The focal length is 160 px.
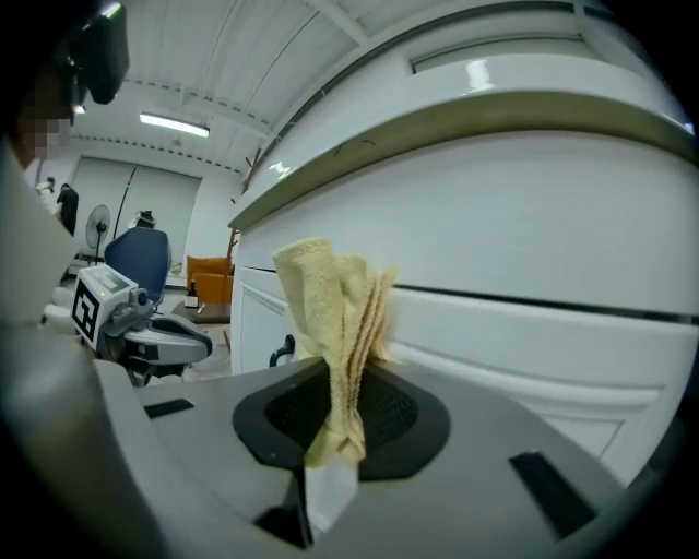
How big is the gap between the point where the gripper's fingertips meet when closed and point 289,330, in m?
0.100

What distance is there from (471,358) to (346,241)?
116 mm

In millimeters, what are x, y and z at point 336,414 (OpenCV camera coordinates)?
(-9, 95, 94)

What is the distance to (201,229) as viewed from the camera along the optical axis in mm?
2551

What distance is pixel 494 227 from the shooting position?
6.7 cm

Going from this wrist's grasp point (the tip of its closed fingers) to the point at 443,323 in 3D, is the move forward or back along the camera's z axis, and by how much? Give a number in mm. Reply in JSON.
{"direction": "back", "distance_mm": 25}

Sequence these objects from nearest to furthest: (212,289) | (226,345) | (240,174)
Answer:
(226,345) < (212,289) < (240,174)

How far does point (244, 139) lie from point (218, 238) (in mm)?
1954

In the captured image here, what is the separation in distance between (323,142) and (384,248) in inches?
4.44

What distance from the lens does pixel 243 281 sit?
0.323 metres

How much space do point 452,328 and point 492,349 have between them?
0.024m

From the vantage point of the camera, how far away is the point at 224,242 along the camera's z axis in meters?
2.858

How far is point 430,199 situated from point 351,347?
0.102m

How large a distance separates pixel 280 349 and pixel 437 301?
158 mm

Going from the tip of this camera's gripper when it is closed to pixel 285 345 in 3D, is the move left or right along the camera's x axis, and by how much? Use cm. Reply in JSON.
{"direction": "left", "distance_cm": 6.3}

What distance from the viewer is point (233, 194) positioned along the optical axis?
2.889m

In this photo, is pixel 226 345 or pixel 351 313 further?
pixel 226 345

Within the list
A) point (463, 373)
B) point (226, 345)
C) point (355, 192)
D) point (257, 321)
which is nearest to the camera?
point (463, 373)

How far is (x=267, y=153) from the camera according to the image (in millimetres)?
2425

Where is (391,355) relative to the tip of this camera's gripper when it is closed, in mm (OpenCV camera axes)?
(34, -1, -5)

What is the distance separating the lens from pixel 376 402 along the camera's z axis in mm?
82

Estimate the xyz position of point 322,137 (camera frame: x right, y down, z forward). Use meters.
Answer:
(-0.026, -0.130, 0.126)

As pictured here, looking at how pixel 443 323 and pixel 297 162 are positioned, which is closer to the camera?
pixel 443 323

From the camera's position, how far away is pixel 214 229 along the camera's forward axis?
2713 millimetres

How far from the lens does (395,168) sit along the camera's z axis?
106 mm

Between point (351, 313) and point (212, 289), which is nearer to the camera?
point (351, 313)

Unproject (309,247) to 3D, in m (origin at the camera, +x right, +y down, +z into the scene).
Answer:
(-0.025, -0.018, 0.097)
